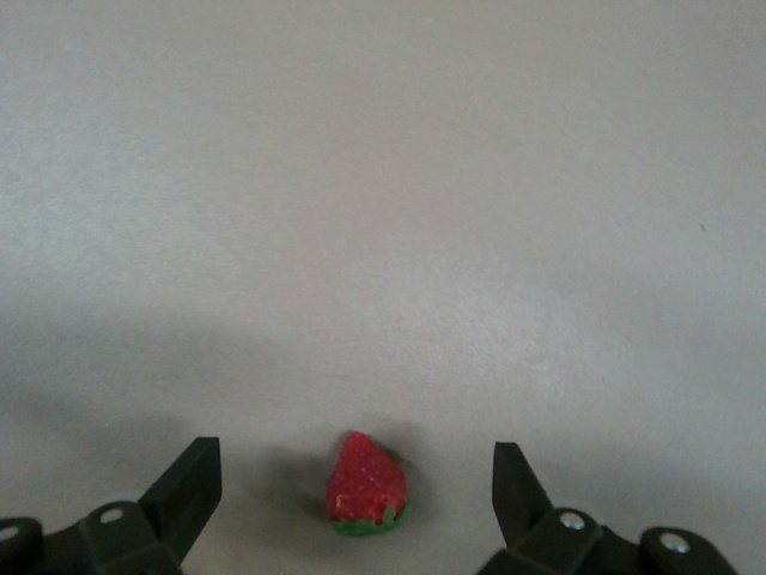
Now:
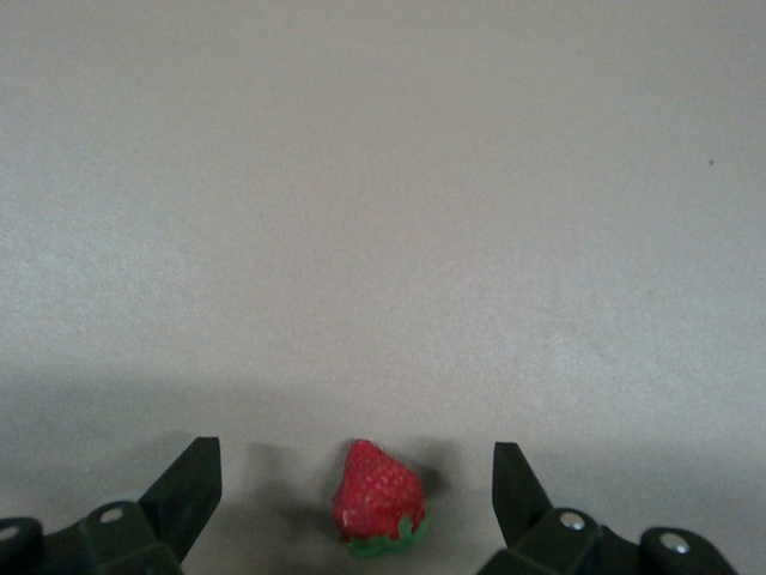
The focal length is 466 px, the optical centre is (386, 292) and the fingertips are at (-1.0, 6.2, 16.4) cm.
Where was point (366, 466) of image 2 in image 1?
[361, 458]
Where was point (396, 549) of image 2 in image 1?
[378, 531]
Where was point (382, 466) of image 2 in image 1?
[375, 460]
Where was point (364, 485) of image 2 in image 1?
[358, 475]
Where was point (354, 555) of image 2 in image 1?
[341, 532]
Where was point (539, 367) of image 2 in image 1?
[529, 370]
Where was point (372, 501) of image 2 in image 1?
[364, 490]
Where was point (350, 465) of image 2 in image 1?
[346, 454]
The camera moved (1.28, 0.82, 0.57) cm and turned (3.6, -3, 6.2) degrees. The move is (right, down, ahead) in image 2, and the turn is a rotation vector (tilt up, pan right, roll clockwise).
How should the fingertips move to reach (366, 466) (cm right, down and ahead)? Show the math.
Same point in image 1: (361, 458)
Lens distortion: small
Corrected for the turn = (361, 458) rotated by (-3.6, 3, -6.2) degrees = (405, 492)
Shift in x = 405 - 366 = 39 px
Pixels from centre = 405 - 386 = 19 px
Depth = (focal length * move right - pixels from centre * move ahead) / shift = (466 * 1.28 - 19 * 0.57) / 39 = (596.48 - 10.83) / 39 = 585.65 / 39 = 15.0 cm
Right of the camera = (x - centre x) * depth / focal length = (366 - 386) * 15.0 / 466 = -0.6 cm
Down from the camera = (y - centre y) * depth / focal length = (466 - 292) * 15.0 / 466 = 5.6 cm
Offset = (right, down, depth) - fingertips = (-0.6, 5.6, 15.0) - (-1.0, 6.2, 16.4) = (0.4, -0.6, -1.4) cm
Between the fingers? yes
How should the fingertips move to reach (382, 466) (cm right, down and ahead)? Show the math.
Same point in image 1: (375, 460)
Lens distortion: small
Corrected for the turn = (375, 460) rotated by (-3.6, 3, -6.2) degrees = (420, 493)
Shift in x = 420 - 382 = 38 px
Pixels from centre = 420 - 386 = 34 px
Depth = (focal length * move right - pixels from centre * move ahead) / shift = (466 * 1.28 - 34 * 0.57) / 38 = (596.48 - 19.38) / 38 = 577.1 / 38 = 15.2 cm
Right of the camera = (x - centre x) * depth / focal length = (382 - 386) * 15.2 / 466 = -0.1 cm
Down from the camera = (y - centre y) * depth / focal length = (466 - 292) * 15.2 / 466 = 5.7 cm
Offset = (right, down, depth) - fingertips = (-0.1, 5.7, 15.2) - (-1.0, 6.2, 16.4) = (0.9, -0.5, -1.2) cm
Between the fingers? yes
